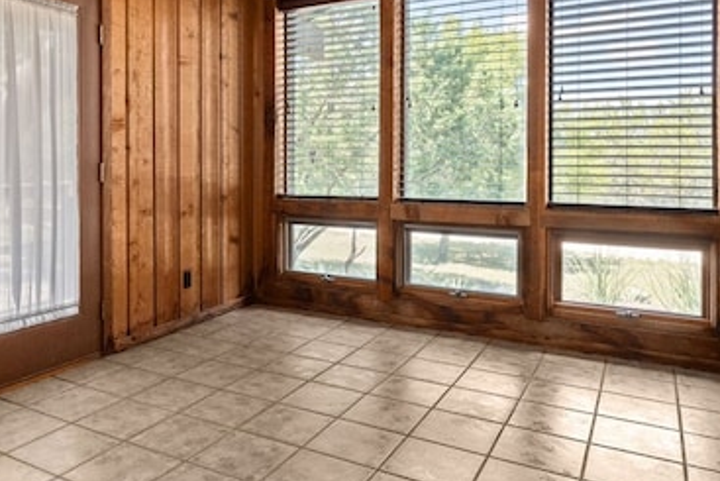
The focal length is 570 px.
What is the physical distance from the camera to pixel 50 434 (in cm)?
248

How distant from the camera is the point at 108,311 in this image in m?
3.48

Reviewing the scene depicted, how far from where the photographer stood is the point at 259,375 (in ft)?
10.8

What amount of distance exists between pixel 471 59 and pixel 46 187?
9.50 ft

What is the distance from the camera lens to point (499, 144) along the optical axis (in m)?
3.99

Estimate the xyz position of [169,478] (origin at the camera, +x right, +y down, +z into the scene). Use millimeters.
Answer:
(-740, 899, 2216)

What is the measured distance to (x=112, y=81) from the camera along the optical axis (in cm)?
332

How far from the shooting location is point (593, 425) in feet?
9.55

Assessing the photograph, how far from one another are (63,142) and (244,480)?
210 centimetres

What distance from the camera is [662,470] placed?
254cm

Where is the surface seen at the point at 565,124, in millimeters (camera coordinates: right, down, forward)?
(1300, -765, 3831)

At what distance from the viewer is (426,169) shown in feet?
13.9

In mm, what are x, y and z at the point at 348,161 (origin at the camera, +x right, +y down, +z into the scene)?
(-113, -628, 4474)

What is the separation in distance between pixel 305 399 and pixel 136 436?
857 millimetres

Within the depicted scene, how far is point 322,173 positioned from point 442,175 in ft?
3.20

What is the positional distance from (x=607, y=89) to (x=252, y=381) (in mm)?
2782

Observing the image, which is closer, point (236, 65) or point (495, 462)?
point (495, 462)

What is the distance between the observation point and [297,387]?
3158mm

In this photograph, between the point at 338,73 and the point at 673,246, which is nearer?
the point at 673,246

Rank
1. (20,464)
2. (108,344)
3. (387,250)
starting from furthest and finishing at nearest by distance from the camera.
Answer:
(387,250), (108,344), (20,464)

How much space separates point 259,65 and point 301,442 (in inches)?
124

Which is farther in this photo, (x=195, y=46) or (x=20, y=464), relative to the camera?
(x=195, y=46)

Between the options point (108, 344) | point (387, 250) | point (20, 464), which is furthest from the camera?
point (387, 250)
